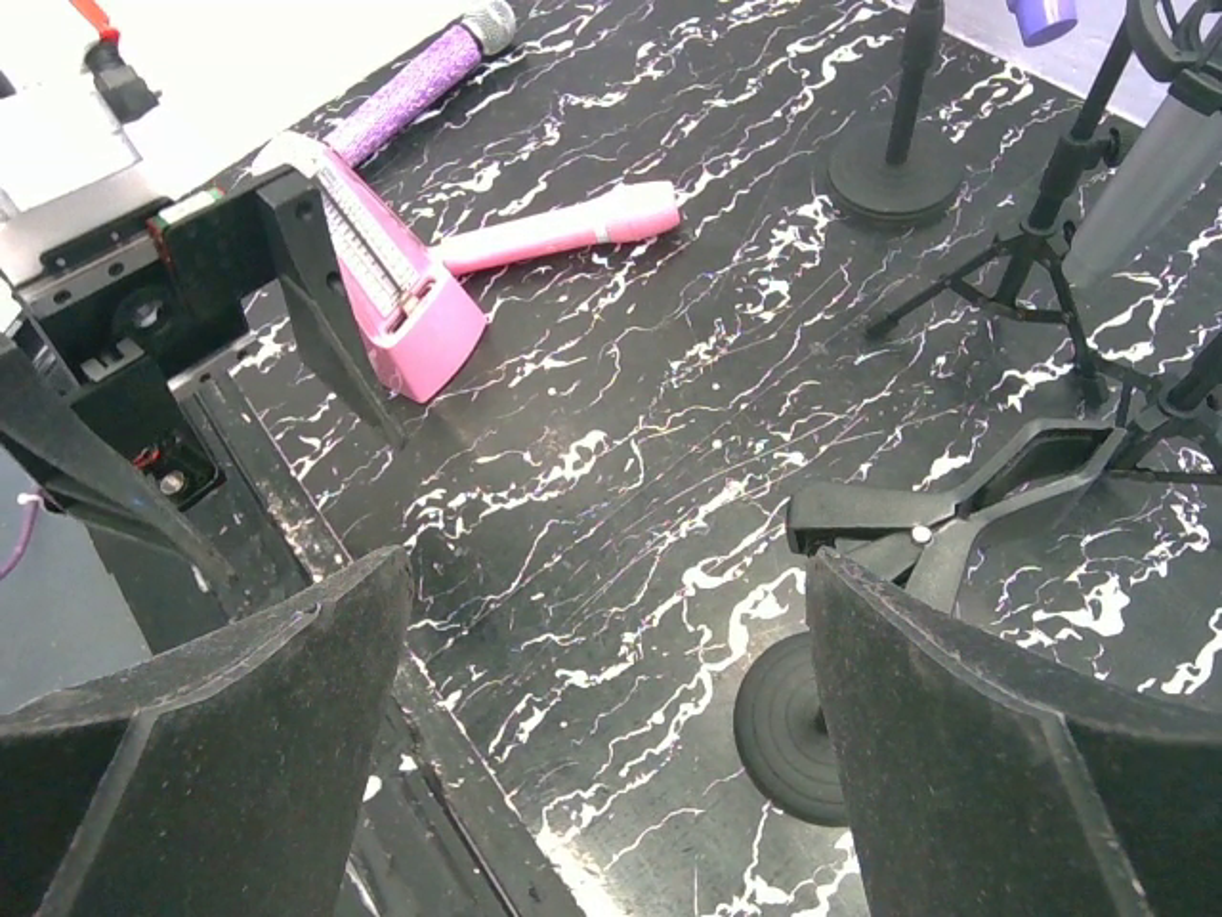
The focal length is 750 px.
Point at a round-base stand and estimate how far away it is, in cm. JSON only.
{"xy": [913, 191], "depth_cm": 59.2}
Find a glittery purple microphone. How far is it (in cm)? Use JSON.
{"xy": [443, 71], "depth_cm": 74.4}
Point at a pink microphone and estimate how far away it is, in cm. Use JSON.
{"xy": [634, 211], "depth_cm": 60.4}
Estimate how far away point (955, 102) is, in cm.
64.9
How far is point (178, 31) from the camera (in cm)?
71.7
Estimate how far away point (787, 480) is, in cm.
51.8
